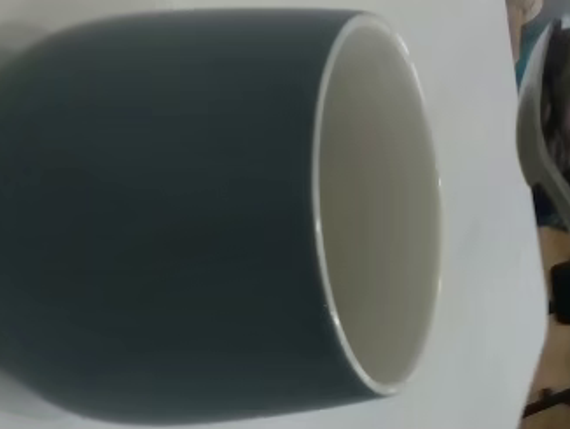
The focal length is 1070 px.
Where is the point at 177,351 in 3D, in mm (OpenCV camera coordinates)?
(-21, 26, 205)

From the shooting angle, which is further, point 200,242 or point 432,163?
point 432,163

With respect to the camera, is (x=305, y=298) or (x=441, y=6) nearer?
(x=305, y=298)

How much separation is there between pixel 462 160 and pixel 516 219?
133mm

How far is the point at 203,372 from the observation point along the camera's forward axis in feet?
0.677

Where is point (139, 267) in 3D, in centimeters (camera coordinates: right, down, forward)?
(-2.8, 1.0, 20.1)

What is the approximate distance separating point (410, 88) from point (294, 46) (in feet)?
0.161

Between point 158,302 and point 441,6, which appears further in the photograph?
point 441,6

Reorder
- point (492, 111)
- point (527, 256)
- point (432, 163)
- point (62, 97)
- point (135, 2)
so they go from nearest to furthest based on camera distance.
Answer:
1. point (62, 97)
2. point (432, 163)
3. point (135, 2)
4. point (492, 111)
5. point (527, 256)

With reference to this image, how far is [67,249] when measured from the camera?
0.207 meters

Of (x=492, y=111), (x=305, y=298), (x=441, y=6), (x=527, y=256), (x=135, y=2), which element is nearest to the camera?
(x=305, y=298)

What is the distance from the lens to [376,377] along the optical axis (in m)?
0.214

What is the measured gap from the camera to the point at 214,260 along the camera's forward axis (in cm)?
19.5

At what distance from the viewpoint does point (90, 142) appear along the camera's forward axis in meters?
0.207

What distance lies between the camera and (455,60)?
60.3cm

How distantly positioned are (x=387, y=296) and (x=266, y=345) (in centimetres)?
5.9

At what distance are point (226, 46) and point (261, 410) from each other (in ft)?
0.241

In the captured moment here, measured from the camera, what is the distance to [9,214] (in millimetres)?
213

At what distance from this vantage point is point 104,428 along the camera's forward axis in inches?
10.99

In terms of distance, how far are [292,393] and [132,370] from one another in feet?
0.107

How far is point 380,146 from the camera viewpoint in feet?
0.836

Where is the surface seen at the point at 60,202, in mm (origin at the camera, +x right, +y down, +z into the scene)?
(-43, -2, 207)
